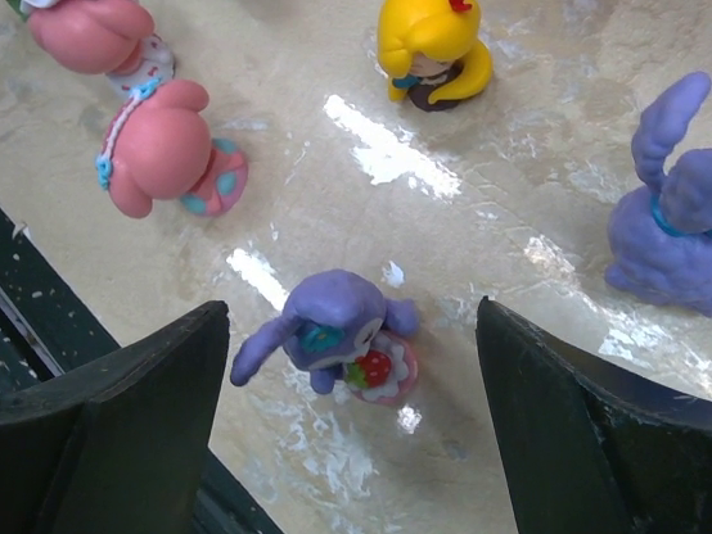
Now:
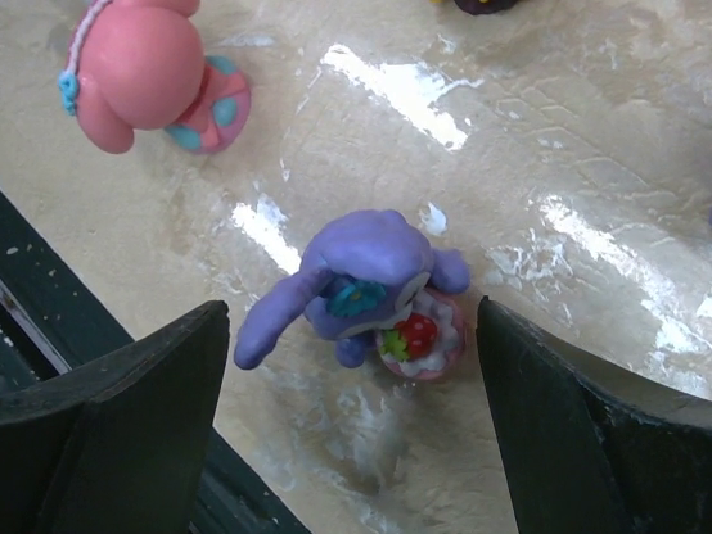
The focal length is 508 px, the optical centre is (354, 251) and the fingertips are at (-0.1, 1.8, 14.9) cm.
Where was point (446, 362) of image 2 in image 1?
[399, 390]
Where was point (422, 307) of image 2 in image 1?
[379, 345]
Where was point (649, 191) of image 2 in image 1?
[561, 254]
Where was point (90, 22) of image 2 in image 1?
[124, 120]
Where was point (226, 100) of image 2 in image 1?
[228, 174]
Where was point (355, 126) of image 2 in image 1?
[332, 197]
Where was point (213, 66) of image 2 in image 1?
[218, 148]
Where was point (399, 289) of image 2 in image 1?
[355, 331]
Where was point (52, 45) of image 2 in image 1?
[82, 122]
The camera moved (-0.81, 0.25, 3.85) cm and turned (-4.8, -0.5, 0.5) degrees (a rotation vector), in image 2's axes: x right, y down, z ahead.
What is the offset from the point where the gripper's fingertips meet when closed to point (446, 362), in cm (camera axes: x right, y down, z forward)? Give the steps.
Same point in image 1: (399, 390)
Lens distortion: small
With the camera's turn undone = (399, 390) rotated by (4.8, 0.5, -0.5) degrees = (404, 345)
Parallax in x = 404 - 446 = -42 px
Pixels from centre = 404 - 354 = 50 px
Depth = (focal length * move right - pixels from centre * move ahead) / parallax = (508 * (-0.81) - 50 * 3.85) / (-42) = (-411.48 - 192.5) / (-42) = -603.98 / (-42) = 14.4 cm
Right of the camera = (x - centre x) * depth / focal length = (446 - 354) * 14.4 / 508 = 2.6 cm
Down from the camera = (y - centre y) * depth / focal length = (362 - 251) * 14.4 / 508 = 3.1 cm
From the fingertips = (right, down, depth) - fingertips = (2.6, 3.1, 14.4) - (-0.1, 1.8, 14.9) = (2.7, 1.3, -0.5) cm
Between the fingers? maybe
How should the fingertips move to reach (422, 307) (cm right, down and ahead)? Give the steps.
Same point in image 1: (379, 345)
Lens distortion: small
With the camera's turn undone = (379, 345) rotated by (4.8, 0.5, -0.5) degrees = (384, 301)
Parallax in x = 384 - 422 = -38 px
Pixels from centre = 384 - 354 = 30 px
Depth = (focal length * move right - pixels from centre * move ahead) / parallax = (508 * (-0.81) - 30 * 3.85) / (-38) = (-411.48 - 115.5) / (-38) = -526.98 / (-38) = 13.9 cm
Right of the camera = (x - centre x) * depth / focal length = (422 - 354) * 13.9 / 508 = 1.9 cm
Down from the camera = (y - centre y) * depth / focal length = (307 - 251) * 13.9 / 508 = 1.5 cm
From the fingertips = (right, down, depth) - fingertips = (1.9, 1.5, 13.9) - (-0.1, 1.8, 14.9) = (2.0, -0.3, -1.0) cm
Between the fingers? yes
